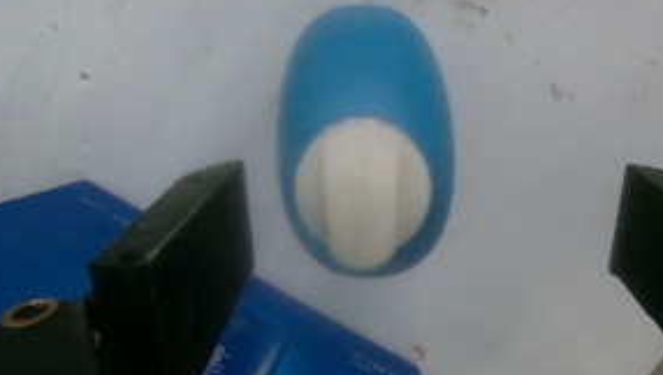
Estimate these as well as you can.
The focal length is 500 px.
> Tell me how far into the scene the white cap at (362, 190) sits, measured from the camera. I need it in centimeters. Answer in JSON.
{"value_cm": 11.2}
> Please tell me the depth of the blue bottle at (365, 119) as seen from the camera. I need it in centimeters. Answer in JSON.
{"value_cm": 12.2}
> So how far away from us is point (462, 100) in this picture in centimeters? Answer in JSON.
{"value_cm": 29.3}
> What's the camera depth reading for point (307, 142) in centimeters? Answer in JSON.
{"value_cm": 12.7}
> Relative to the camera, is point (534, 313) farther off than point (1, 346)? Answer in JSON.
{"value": true}
